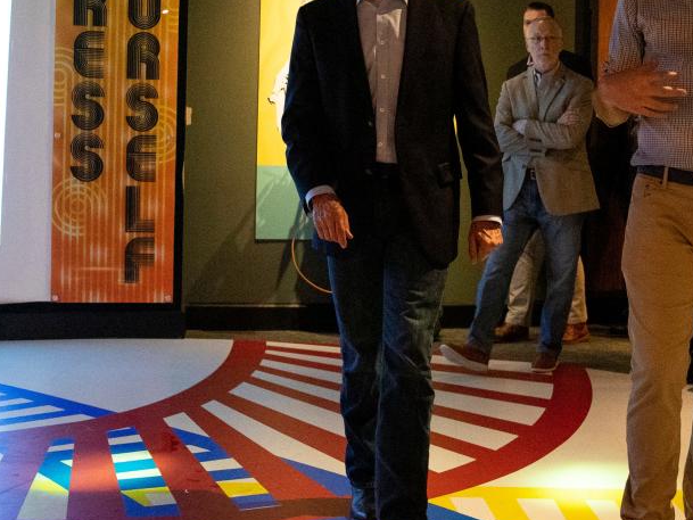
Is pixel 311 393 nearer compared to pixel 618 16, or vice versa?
pixel 618 16

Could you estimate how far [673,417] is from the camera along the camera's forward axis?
2.83 m

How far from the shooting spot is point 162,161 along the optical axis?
6137 millimetres

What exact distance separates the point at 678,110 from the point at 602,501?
1.24 meters

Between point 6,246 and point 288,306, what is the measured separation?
5.70ft

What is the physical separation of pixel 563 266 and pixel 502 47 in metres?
2.05

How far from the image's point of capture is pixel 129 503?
3228 millimetres

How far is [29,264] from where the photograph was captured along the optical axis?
589cm

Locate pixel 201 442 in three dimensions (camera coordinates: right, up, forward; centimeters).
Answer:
(-49, -62, 398)

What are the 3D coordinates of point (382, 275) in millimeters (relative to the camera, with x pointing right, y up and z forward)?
(87, -38, 2905)

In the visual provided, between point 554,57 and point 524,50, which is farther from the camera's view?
point 524,50

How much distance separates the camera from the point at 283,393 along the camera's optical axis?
4.89m

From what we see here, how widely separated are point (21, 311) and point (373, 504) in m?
3.33

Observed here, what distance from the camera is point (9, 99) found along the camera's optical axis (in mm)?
5773

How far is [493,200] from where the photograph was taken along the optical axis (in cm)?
288

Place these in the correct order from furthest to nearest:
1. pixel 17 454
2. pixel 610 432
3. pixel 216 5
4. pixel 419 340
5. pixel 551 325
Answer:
1. pixel 216 5
2. pixel 551 325
3. pixel 610 432
4. pixel 17 454
5. pixel 419 340

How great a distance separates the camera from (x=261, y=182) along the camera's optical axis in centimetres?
671

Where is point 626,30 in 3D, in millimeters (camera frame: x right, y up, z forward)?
(673, 558, 2901)

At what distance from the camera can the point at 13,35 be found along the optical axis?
5762 millimetres

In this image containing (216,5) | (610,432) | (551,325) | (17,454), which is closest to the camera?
(17,454)

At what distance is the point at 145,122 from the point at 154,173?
0.28 meters

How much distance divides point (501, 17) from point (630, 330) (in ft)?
14.8

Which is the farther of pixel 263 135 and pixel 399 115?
pixel 263 135
